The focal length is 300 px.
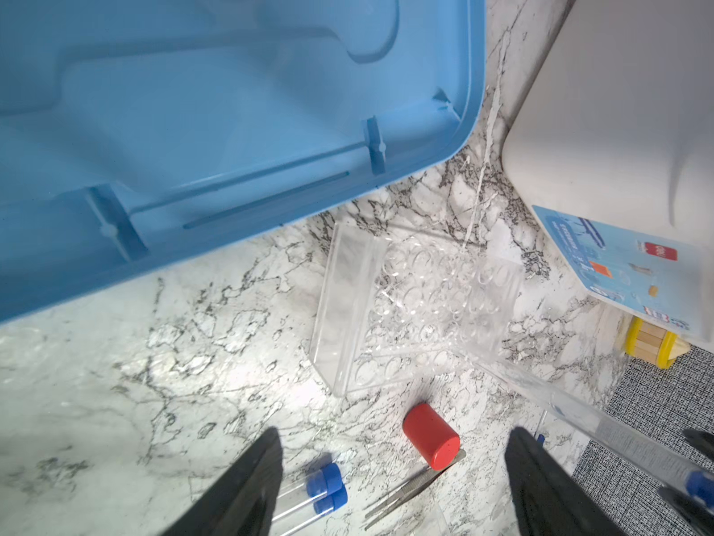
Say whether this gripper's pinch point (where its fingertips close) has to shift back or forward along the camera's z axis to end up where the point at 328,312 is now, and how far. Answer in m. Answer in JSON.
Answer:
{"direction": "forward", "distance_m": 0.069}

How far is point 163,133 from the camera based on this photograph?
111mm

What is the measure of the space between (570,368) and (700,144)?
1.281ft

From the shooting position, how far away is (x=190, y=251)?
11.6cm

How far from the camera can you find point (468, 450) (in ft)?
1.018

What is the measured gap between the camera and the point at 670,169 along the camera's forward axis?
0.115 m

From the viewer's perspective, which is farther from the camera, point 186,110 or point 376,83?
point 376,83

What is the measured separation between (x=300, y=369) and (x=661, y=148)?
0.665 feet

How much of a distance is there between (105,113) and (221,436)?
138 millimetres

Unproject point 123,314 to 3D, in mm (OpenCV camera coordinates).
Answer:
(-89, 17, 126)

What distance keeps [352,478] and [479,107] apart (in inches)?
9.82

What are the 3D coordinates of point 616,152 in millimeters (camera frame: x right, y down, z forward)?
(128, -53, 134)

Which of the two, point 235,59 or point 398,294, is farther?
point 398,294

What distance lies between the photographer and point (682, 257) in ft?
0.483

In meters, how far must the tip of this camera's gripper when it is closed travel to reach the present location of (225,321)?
0.093

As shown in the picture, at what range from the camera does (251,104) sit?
120mm

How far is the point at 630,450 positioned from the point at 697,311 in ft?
0.480

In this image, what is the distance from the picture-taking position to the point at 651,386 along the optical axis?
0.602m

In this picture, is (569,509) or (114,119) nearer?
(569,509)

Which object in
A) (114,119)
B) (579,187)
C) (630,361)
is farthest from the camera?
(630,361)

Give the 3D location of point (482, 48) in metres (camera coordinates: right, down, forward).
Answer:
(0.065, -0.106, 0.149)

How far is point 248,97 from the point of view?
0.391 feet

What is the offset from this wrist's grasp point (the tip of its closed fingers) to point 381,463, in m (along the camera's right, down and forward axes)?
(0.010, 0.094, 0.144)

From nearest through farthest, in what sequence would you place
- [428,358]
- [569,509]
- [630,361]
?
[569,509] < [428,358] < [630,361]

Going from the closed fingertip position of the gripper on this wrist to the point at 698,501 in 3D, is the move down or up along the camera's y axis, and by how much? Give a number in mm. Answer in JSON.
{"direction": "down", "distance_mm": 37}

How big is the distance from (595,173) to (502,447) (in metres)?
0.340

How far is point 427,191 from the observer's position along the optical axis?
0.596 feet
